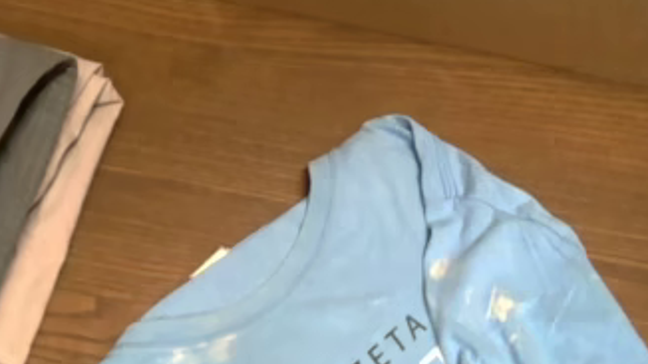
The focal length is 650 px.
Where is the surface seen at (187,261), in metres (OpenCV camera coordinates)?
(-0.089, 0.052, 0.419)

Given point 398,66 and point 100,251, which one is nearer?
point 100,251

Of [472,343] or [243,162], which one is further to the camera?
[243,162]

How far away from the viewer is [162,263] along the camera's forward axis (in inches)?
16.35

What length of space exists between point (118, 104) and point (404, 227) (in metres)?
0.217

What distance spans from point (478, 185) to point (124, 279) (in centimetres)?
25.3

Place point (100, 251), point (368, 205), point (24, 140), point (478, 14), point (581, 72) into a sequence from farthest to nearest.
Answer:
point (581, 72) > point (478, 14) > point (368, 205) > point (100, 251) > point (24, 140)

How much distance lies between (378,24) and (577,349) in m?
0.280

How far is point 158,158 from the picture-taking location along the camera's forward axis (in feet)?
1.471

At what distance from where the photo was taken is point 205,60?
490mm

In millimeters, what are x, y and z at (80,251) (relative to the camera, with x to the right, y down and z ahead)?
(-157, 45, 412)

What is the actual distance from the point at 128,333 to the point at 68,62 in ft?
0.556

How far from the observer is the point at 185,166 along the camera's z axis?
44.9cm

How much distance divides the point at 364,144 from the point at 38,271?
0.771 feet

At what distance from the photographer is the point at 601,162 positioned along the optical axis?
500mm

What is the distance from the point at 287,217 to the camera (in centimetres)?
44.0

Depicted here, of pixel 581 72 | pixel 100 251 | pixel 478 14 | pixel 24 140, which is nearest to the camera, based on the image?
pixel 24 140

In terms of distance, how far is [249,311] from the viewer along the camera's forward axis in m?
0.409

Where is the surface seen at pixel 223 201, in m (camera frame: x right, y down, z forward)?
(-0.069, 0.013, 0.441)

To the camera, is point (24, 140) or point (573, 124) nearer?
point (24, 140)

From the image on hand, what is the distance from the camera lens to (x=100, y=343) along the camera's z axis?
38.9 centimetres

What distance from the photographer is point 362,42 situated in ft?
1.703

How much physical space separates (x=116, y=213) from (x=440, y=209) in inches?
8.76
